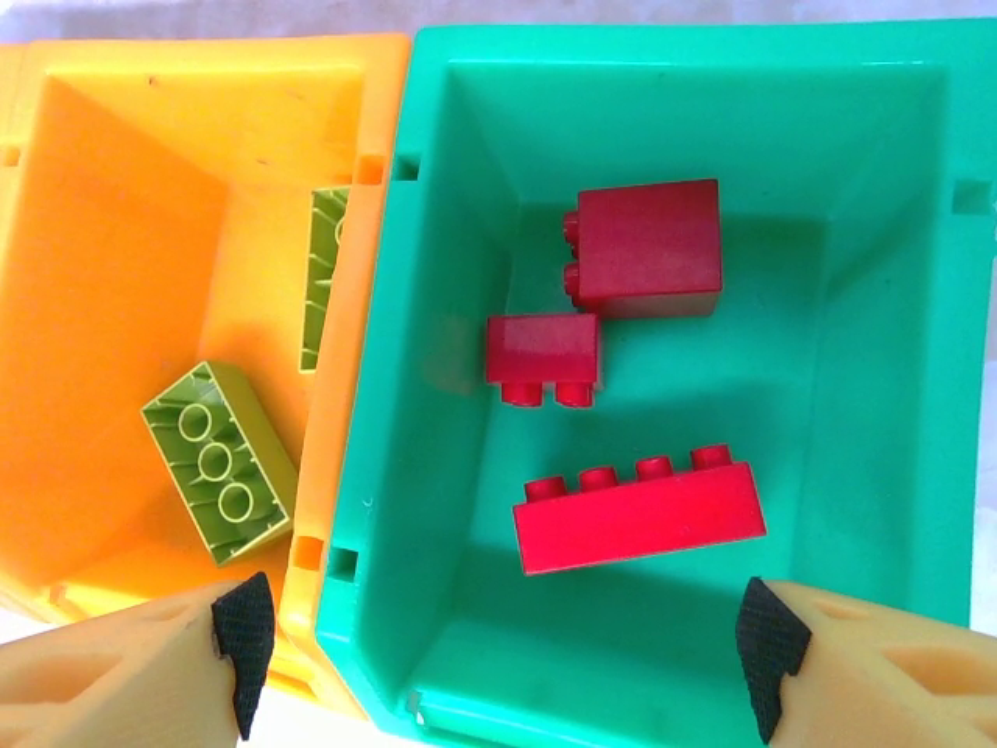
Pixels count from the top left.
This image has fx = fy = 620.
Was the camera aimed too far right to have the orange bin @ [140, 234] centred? yes
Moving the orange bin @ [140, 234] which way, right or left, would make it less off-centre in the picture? right
